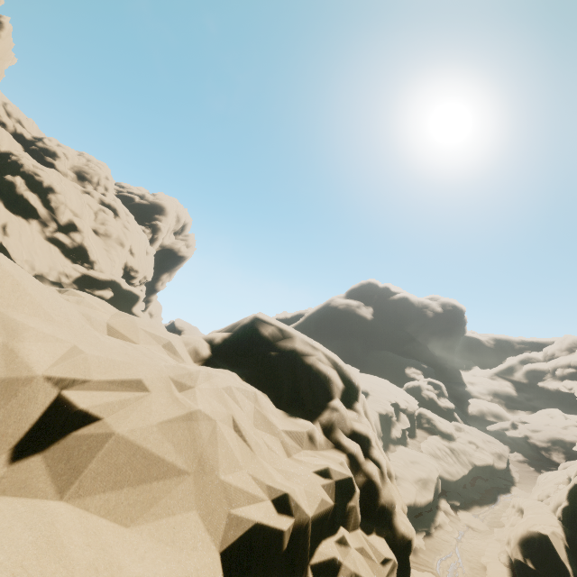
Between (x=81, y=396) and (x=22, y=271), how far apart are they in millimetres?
1743

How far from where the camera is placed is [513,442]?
51.3 metres

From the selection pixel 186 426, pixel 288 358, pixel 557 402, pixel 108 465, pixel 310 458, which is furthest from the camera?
pixel 557 402

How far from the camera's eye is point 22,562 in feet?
5.55

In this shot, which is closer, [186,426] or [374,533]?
[186,426]

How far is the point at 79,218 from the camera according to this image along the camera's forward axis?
3956 centimetres

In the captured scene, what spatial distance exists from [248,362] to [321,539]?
3342 millimetres

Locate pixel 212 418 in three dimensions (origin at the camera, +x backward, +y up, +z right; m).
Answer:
(-3.64, -1.65, -0.96)

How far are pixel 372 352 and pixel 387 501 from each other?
67.7 m

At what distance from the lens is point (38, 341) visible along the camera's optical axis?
274 cm

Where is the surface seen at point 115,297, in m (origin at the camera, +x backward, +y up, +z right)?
(-35.34, -1.05, -21.15)

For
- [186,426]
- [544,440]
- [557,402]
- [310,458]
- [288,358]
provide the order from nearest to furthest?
1. [186,426]
2. [310,458]
3. [288,358]
4. [544,440]
5. [557,402]

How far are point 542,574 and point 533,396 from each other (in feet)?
249

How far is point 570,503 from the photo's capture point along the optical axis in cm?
1981

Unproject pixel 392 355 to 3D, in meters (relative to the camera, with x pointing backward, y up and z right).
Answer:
(-68.06, -15.85, 24.57)

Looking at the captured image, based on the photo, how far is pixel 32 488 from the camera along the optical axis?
2.14m

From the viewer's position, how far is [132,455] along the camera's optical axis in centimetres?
267

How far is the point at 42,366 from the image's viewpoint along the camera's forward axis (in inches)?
101

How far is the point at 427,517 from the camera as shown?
28.1 m

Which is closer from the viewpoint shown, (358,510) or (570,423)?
(358,510)

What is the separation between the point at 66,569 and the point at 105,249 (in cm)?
4550

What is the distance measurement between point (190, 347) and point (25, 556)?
13.5 ft

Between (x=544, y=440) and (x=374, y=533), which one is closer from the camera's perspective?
(x=374, y=533)
